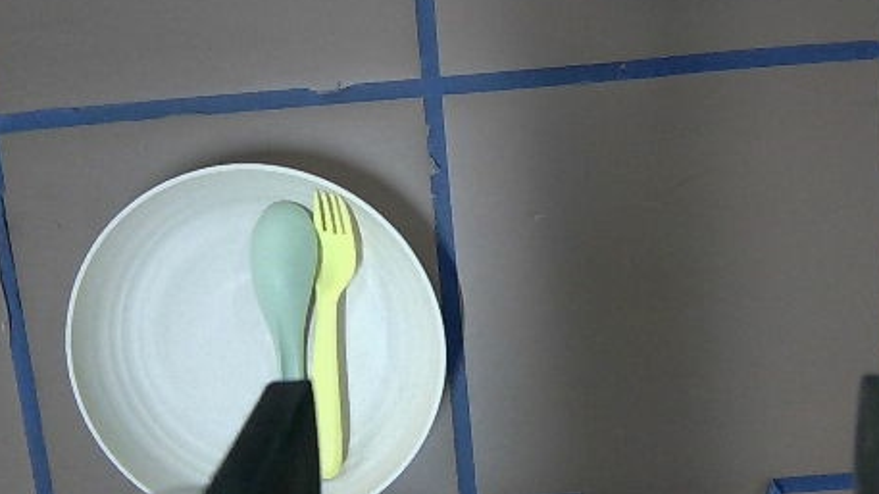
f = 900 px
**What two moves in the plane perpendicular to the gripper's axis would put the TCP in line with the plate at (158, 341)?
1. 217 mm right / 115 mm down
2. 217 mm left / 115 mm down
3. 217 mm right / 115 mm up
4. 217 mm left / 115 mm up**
2. 217 mm left / 115 mm down

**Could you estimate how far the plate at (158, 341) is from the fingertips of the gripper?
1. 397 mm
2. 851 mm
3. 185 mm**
1. 397 mm

